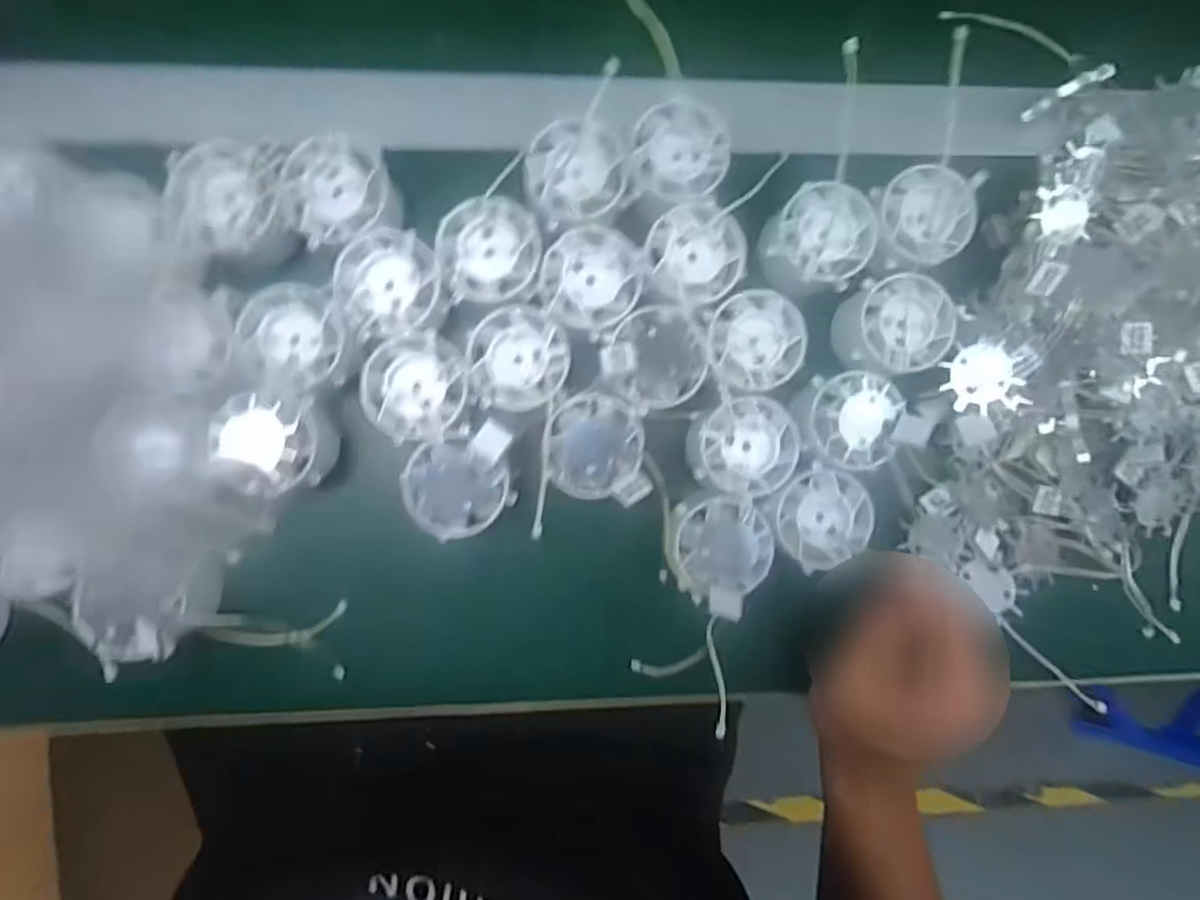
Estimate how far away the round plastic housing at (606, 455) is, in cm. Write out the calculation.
Endpoints: (596, 391), (596, 500)
Physical size ≈ 5.3 cm
Apparent size = 500 - 391 = 109 px
Focal length ≈ 670 px
Distance = focal length * physical size / apparent size = 670 * 5.3 / 109 = 32.6 cm
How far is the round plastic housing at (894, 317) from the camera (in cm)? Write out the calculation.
Endpoints: (830, 325), (958, 325)
Physical size ≈ 6.6 cm
Apparent size = 958 - 830 = 128 px
Distance = focal length * physical size / apparent size = 670 * 6.6 / 128 = 34.5 cm
